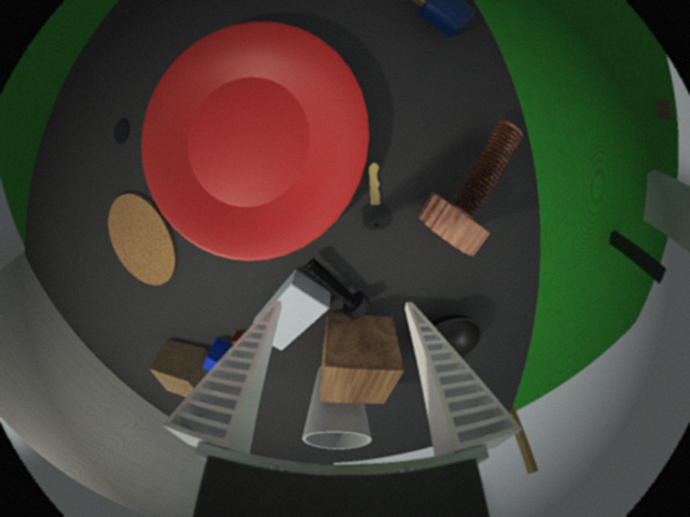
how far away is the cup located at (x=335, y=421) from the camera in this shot 7.2 in
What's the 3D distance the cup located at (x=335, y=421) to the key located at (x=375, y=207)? 7.5 in
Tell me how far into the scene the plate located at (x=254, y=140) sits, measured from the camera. 5.5 in
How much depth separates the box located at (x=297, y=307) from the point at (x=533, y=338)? 58.1 in
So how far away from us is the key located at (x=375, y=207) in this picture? 6.5 in
